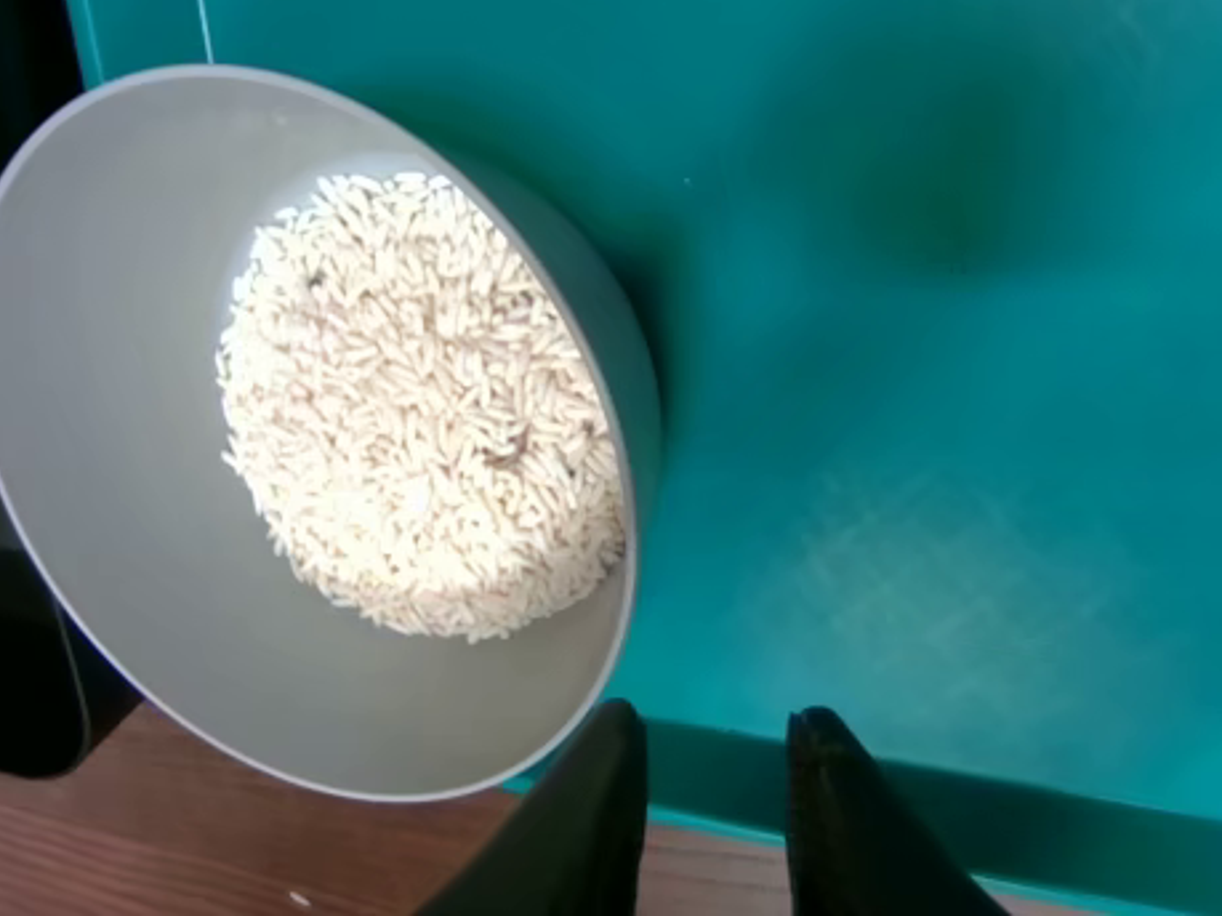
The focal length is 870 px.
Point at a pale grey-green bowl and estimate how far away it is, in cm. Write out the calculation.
Pixel: (363, 712)
Edges: (164, 707), (439, 157)
Size in the image = √((439 - 164)² + (707 - 157)²) = 615 px
Real size ≈ 11.2 cm
Depth = focal length · real size / size in the image = 870 · 11.2 / 615 = 15.8 cm
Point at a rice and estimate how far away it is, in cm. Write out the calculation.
Pixel: (424, 451)
Edges: (290, 209), (528, 622)
Size in the image = √((528 - 290)² + (622 - 209)²) = 477 px
Real size ≈ 9.1 cm
Depth = focal length · real size / size in the image = 870 · 9.1 / 477 = 16.6 cm
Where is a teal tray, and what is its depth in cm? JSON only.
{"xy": [1079, 232], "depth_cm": 13.6}
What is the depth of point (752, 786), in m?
0.177
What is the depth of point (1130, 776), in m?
0.164
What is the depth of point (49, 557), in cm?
15.2
